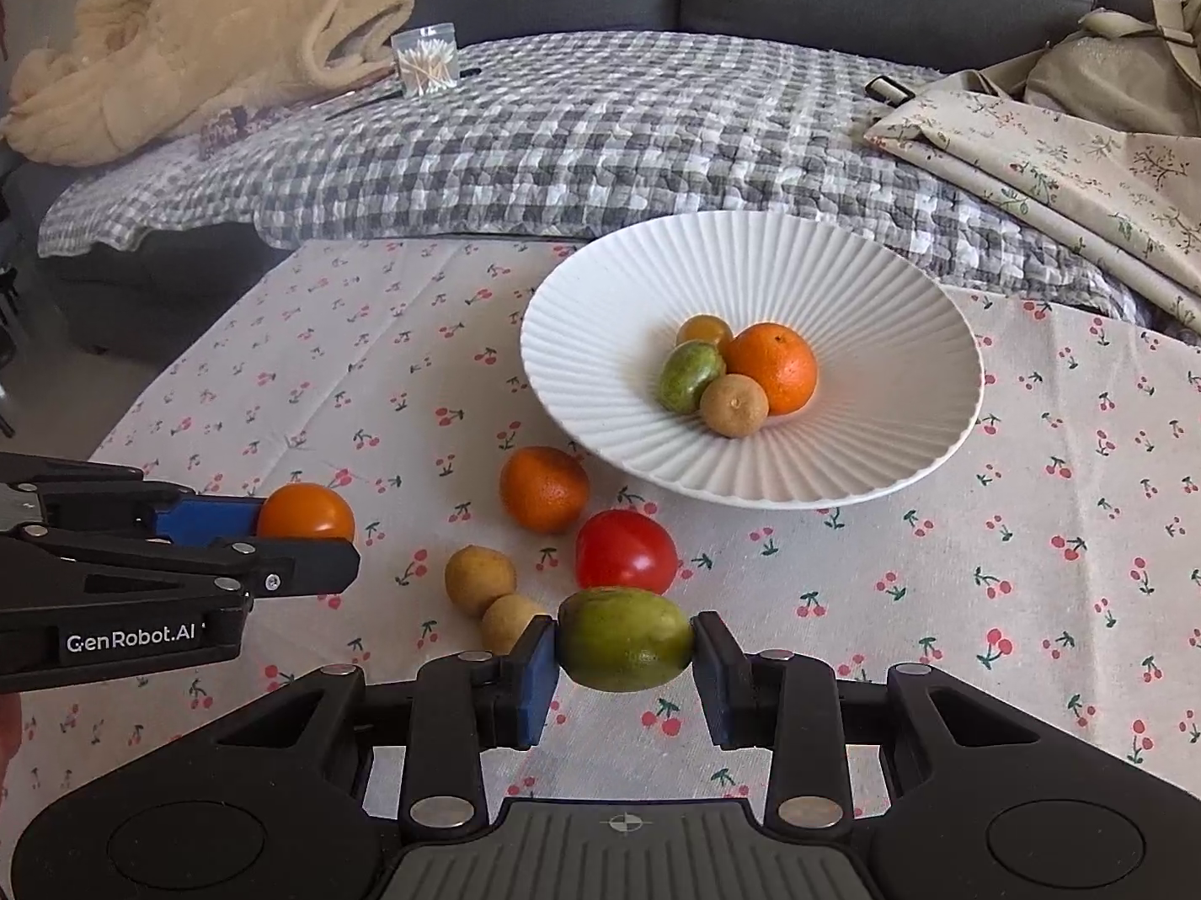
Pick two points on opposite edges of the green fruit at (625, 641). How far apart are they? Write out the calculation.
Actual size ~ 2.3 cm
Edges: (625, 588), (625, 692)
Apparent size = 692 - 588 = 104 px
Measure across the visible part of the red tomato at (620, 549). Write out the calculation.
Actual size ~ 3.8 cm
Edges: (574, 546), (677, 554)
Apparent size = sqrt((677 - 574)**2 + (554 - 546)**2) = 103 px
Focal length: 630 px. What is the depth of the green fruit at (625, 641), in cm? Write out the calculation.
Depth = focal length * actual size / apparent size = 630 * 2.3 / 104 = 13.9 cm
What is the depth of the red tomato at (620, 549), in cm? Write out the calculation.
Depth = focal length * actual size / apparent size = 630 * 3.8 / 103 = 23.2 cm
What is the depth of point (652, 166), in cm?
39.7
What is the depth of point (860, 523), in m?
0.253
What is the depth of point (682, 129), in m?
0.409
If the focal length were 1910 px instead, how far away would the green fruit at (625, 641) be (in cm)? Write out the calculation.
Depth = focal length * actual size / apparent size = 1910 * 2.3 / 104 = 42.2 cm
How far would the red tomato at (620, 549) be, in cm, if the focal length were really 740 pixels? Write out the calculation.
Depth = focal length * actual size / apparent size = 740 * 3.8 / 103 = 27.3 cm
